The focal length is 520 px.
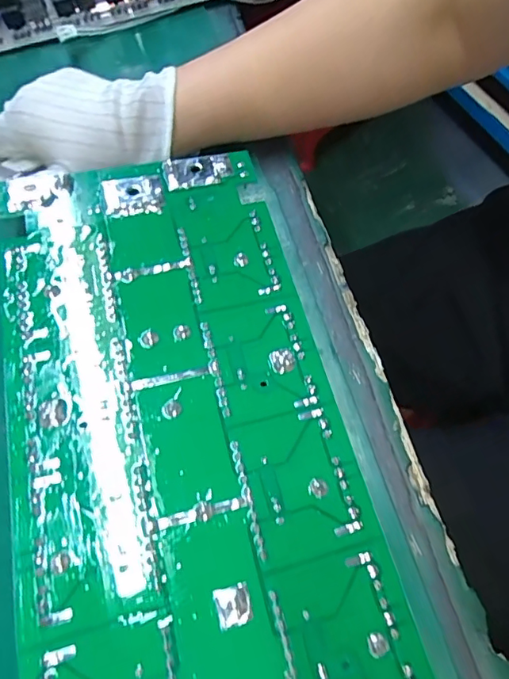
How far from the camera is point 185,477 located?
0.22 m

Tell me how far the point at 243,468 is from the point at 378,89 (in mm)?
257

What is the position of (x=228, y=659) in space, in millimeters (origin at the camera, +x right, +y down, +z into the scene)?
(-9, 114, 186)

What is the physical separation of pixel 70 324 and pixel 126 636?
0.14 metres

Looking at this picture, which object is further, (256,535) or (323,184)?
(323,184)

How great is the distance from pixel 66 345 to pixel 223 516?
0.350 feet

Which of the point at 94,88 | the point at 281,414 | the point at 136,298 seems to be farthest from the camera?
the point at 94,88

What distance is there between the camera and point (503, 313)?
44.2cm

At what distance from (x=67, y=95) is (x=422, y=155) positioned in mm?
1047

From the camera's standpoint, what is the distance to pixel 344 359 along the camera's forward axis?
0.29 meters

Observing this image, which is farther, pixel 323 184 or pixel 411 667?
pixel 323 184

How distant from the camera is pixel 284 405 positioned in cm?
23.4

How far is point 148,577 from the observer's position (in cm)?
19.9

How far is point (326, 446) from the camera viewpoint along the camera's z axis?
0.739 feet

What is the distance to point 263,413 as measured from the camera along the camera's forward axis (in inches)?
9.15

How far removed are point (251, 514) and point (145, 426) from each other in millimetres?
59

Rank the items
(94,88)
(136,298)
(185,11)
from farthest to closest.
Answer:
(185,11) > (94,88) > (136,298)

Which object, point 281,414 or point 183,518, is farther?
point 281,414

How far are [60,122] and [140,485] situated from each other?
0.745 ft

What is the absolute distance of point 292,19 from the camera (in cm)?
32.6

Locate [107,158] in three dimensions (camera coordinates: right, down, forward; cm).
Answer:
(-9.0, -11.2, 32.8)

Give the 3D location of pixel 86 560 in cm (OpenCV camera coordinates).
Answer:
(-6.3, 8.4, 20.2)

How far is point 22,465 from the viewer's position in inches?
8.62
